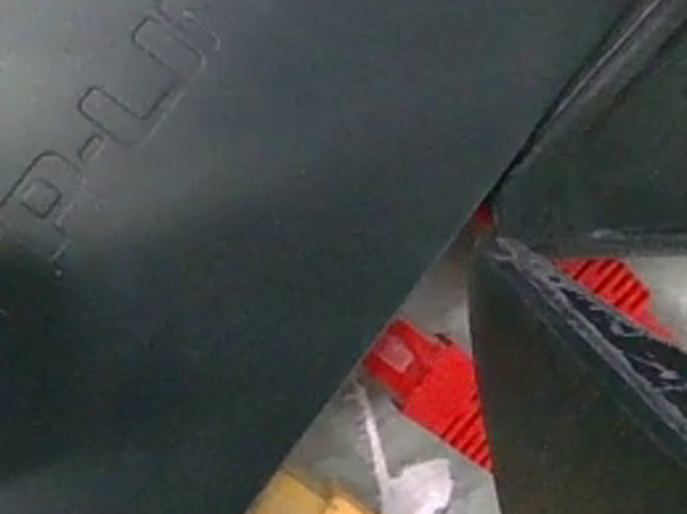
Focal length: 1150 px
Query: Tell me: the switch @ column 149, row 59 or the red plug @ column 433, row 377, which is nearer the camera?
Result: switch
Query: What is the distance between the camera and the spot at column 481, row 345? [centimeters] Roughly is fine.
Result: 15
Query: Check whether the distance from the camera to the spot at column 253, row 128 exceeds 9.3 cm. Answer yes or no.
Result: Yes.
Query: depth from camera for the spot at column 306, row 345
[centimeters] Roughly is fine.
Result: 17
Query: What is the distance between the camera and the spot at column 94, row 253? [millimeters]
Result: 158
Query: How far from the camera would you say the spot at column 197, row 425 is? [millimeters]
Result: 164
